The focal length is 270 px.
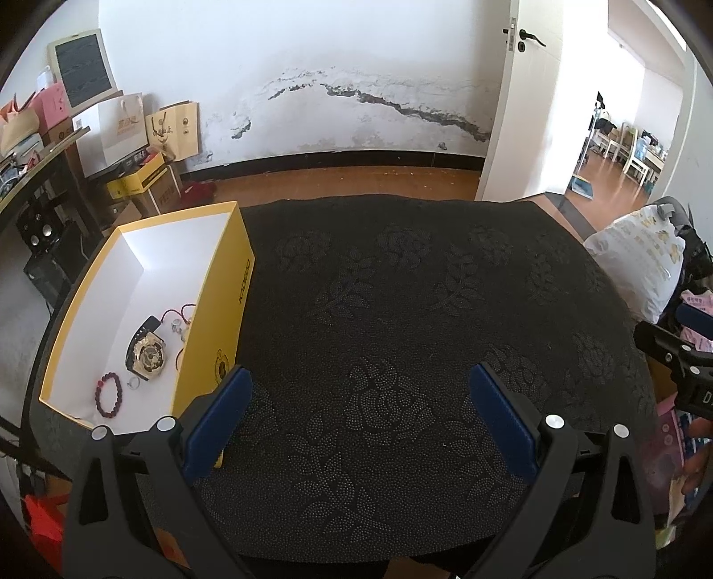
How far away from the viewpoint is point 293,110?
1.28 metres

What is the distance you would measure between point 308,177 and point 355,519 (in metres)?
1.59

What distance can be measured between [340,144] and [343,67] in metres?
0.48

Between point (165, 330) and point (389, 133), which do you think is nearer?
point (165, 330)

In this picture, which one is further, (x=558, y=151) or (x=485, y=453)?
(x=558, y=151)

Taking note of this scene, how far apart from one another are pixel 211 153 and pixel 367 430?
176.7 cm

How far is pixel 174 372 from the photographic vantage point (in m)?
0.28

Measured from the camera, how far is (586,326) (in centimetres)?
32.5

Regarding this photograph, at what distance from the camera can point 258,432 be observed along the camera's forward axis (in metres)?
0.25

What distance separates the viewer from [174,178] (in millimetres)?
1211

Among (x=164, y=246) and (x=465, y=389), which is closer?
(x=465, y=389)

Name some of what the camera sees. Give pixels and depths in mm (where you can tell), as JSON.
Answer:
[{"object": "gold watch", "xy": [147, 354], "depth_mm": 258}, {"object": "dark red bead bracelet", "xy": [108, 394]}, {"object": "red cord", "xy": [176, 314]}, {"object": "black flower-patterned cloth", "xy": [424, 312], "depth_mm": 349}, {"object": "yellow box", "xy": [232, 294], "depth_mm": 305}]

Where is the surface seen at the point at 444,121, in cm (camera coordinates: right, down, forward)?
(53.2, -101.4, 137.8)

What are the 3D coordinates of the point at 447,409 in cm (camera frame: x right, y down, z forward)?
(9.8, 13.1, 26.5)

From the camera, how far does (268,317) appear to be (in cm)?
34.2

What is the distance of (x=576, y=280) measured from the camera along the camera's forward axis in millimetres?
389

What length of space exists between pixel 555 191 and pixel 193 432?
2.22 m

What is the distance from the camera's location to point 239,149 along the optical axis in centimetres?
140.8
